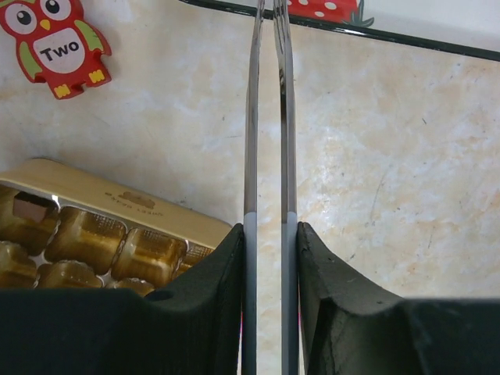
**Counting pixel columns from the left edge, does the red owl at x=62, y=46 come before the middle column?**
Yes.

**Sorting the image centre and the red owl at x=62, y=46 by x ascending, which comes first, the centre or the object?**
The object.

